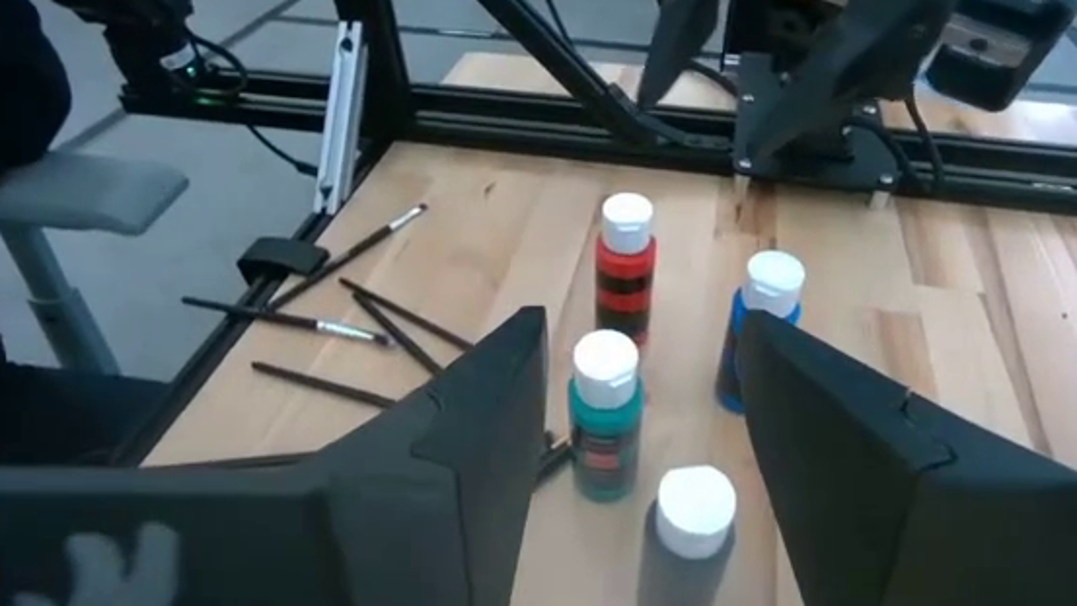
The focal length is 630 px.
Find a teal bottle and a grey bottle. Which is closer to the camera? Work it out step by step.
Teal bottle: pixel (602, 408), depth: about 27.1 cm
Grey bottle: pixel (694, 527), depth: about 21.1 cm
Compare the depths: 21.1 < 27.1
Closer: grey bottle
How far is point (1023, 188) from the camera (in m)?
0.486
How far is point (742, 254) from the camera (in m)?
0.458
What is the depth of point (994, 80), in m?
0.229
